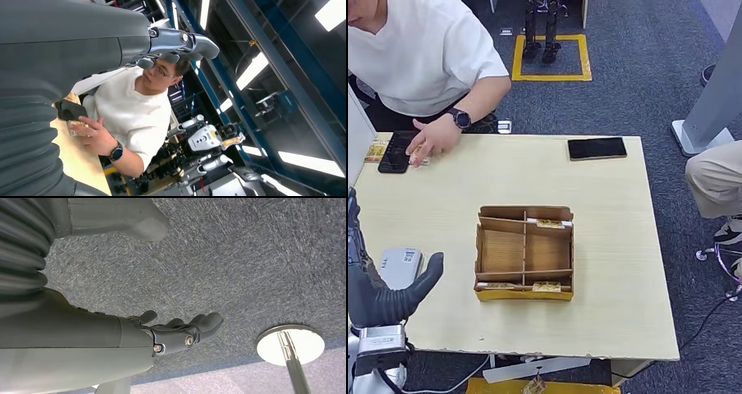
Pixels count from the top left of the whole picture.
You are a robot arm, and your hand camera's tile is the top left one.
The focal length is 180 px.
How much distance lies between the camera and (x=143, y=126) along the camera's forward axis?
2.742 ft

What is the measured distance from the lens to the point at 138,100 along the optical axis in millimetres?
858

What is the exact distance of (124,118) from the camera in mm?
834
